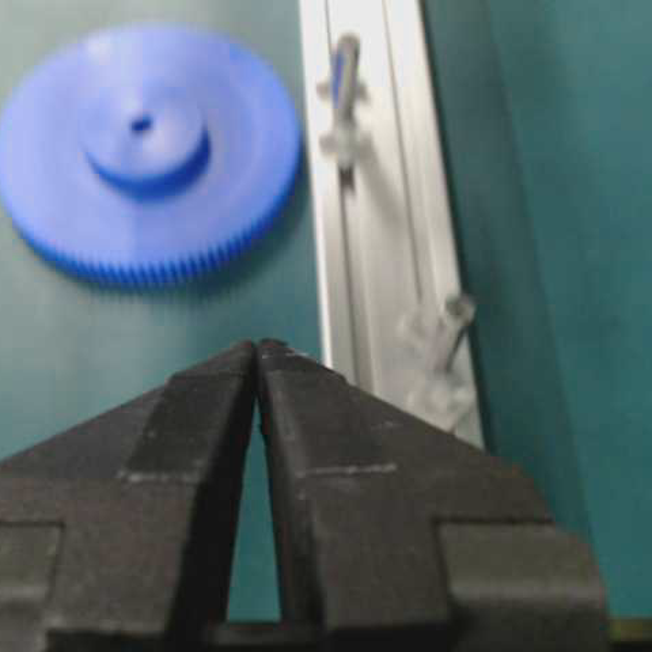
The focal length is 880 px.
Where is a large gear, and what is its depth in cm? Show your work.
Position in the image: (147, 143)
Edges: (13, 221), (283, 86)
Size in the image = sqrt((283 - 13)^2 + (221 - 86)^2) = 302 px
Real size: about 14.9 cm
Depth = focal length * real size / size in the image = 880 * 14.9 / 302 = 43.4 cm
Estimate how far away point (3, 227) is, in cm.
42.4
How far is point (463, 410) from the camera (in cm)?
34.5
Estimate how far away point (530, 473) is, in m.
0.365
